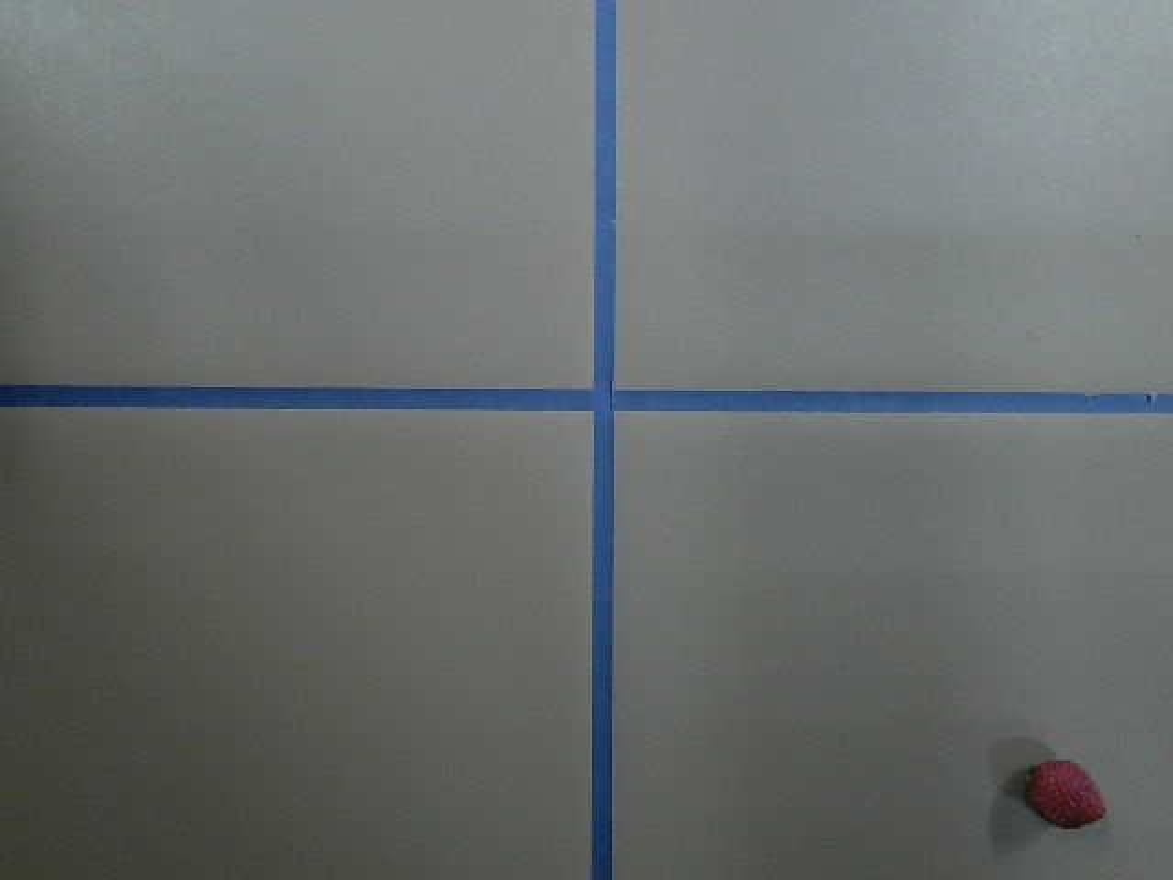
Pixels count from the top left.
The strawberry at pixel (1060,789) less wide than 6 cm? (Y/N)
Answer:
Y
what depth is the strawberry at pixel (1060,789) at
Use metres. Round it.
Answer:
0.39
